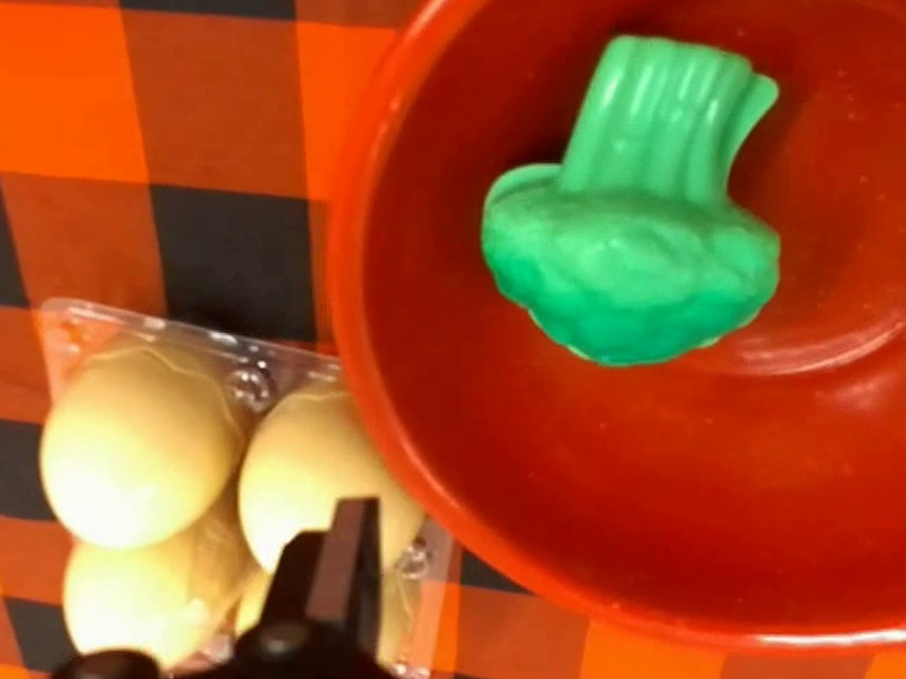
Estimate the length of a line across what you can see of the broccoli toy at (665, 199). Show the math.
True size ≈ 6.2 cm
Opposite edges: (551, 339), (766, 77)
Size in the image = √((766 - 551)² + (339 - 77)²) = 339 px
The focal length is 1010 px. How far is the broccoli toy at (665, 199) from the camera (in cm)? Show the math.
Distance = focal length · true size / size in the image = 1010 · 6.2 / 339 = 18.5 cm
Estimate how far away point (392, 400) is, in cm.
19.8
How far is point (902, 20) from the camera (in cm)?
18.8
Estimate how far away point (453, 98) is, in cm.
17.4
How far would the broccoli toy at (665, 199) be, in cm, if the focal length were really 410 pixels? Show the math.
Distance = focal length · true size / size in the image = 410 · 6.2 / 339 = 7.5 cm
